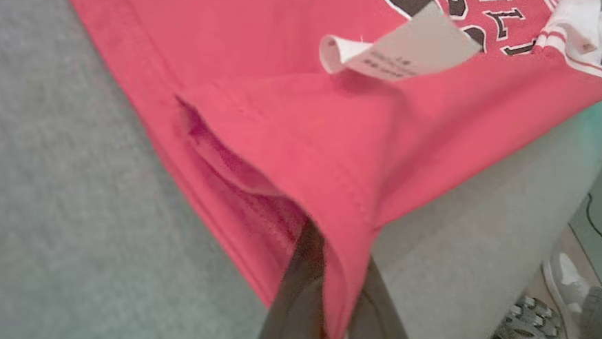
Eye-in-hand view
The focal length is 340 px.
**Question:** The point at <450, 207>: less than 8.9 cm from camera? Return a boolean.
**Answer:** False

